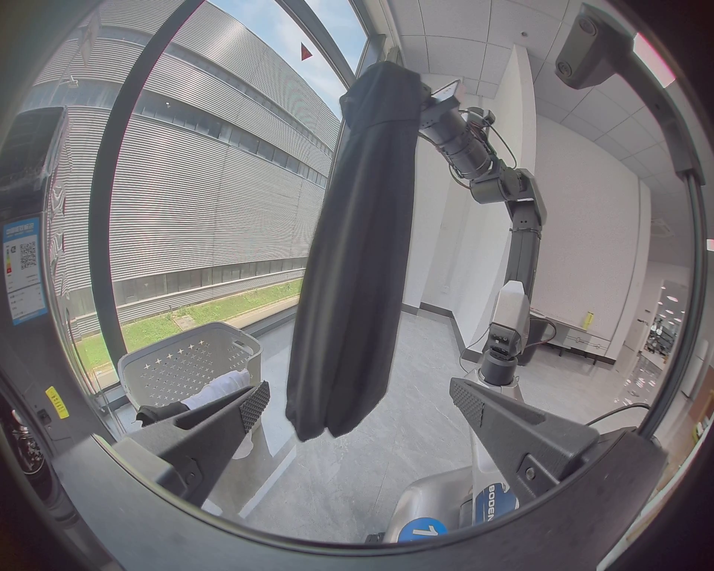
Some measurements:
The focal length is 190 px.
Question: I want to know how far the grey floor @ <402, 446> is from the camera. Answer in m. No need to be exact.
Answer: 0.63

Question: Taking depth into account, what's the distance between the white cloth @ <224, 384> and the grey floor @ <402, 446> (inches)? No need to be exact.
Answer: 27

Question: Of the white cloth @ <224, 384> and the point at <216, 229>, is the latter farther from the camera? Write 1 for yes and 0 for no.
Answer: 1

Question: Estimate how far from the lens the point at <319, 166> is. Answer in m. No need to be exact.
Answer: 1.37

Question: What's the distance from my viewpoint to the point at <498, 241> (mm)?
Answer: 1307

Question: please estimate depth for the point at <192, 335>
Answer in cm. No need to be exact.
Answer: 50

